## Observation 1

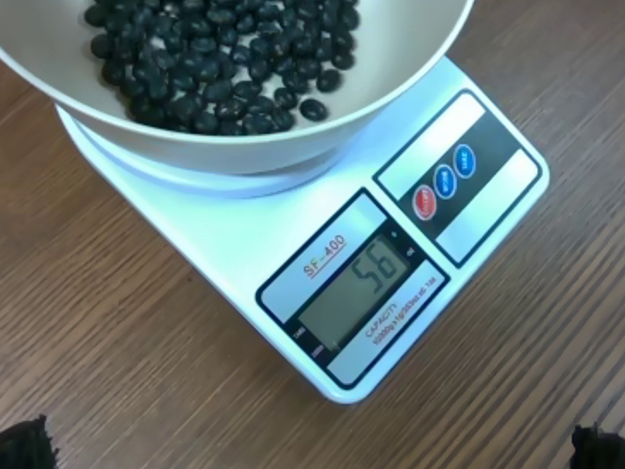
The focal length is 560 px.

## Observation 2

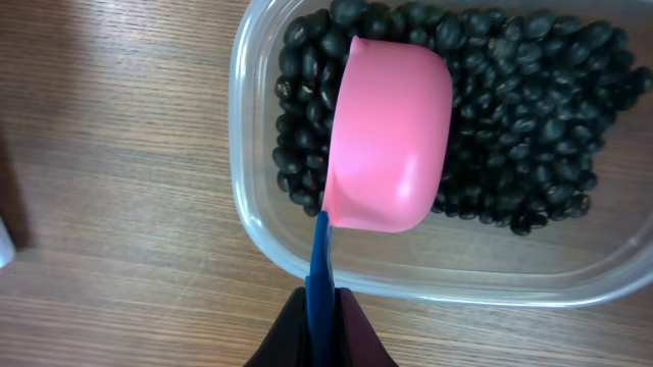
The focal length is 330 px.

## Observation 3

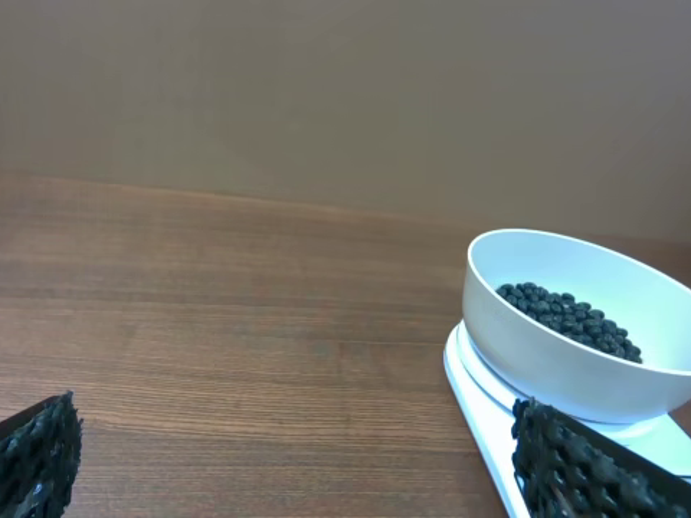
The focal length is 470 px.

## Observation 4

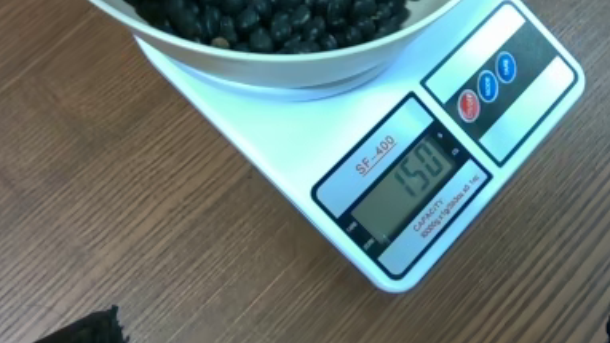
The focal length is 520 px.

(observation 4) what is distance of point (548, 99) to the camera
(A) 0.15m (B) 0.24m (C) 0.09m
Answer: (B)
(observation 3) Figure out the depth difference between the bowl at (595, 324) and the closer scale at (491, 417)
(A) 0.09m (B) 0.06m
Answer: (B)
